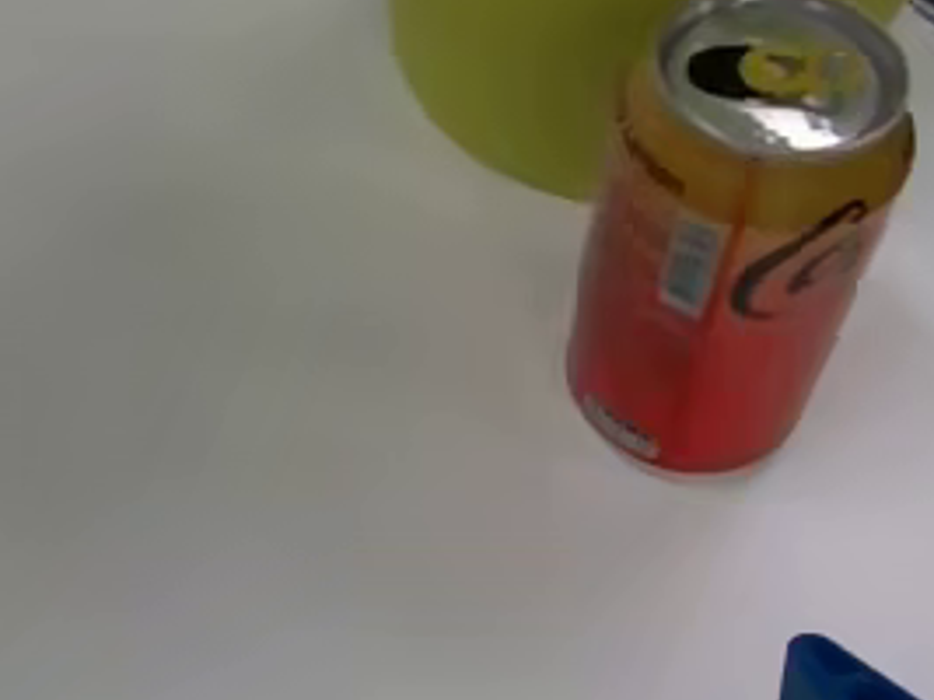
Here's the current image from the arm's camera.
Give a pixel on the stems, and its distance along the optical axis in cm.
no stems in this image
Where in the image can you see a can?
<736, 274>
